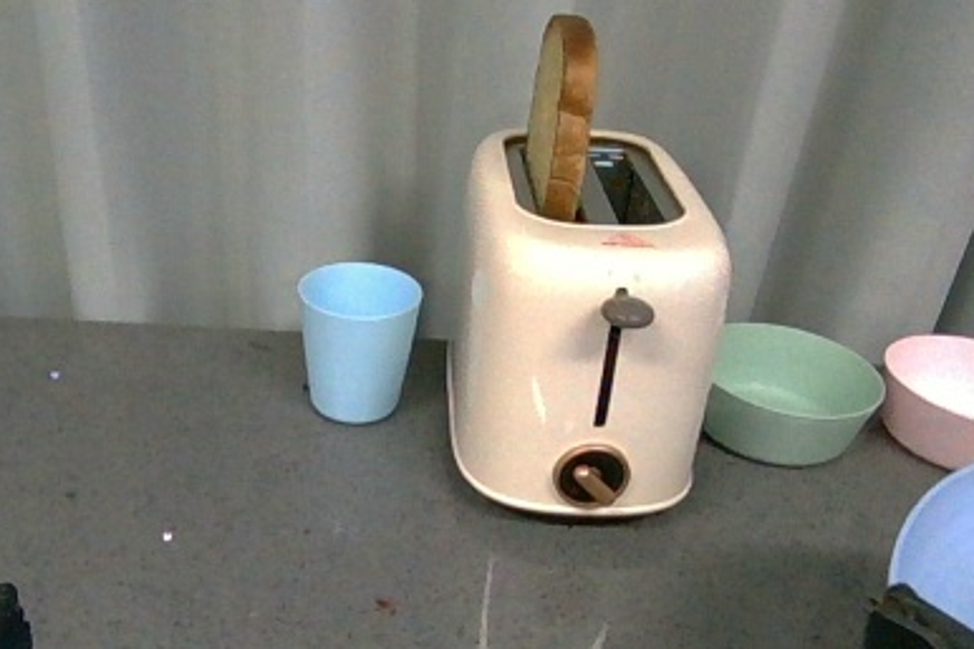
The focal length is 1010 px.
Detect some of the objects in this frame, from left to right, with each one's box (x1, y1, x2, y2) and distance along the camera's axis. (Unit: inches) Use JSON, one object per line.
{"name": "blue cup", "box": [298, 263, 421, 424], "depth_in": 23.7}
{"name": "cream toaster", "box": [447, 131, 729, 518], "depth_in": 19.7}
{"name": "bread slice", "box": [527, 15, 598, 222], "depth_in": 20.7}
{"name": "green bowl", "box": [704, 323, 886, 467], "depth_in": 27.5}

